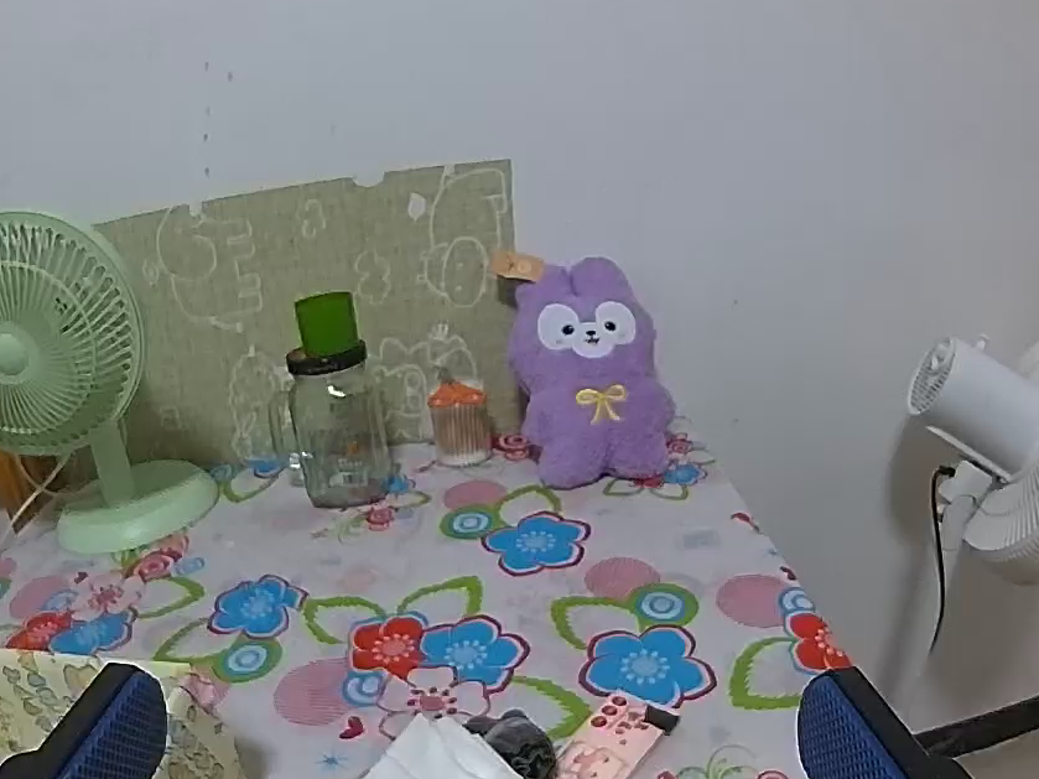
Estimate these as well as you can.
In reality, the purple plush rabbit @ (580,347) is 12 cm wide.
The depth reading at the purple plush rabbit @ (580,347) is 67 cm.
